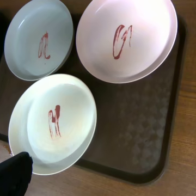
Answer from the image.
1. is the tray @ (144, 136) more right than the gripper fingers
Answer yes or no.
Yes
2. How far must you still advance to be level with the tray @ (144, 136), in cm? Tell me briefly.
Approximately 16.8 centimeters.
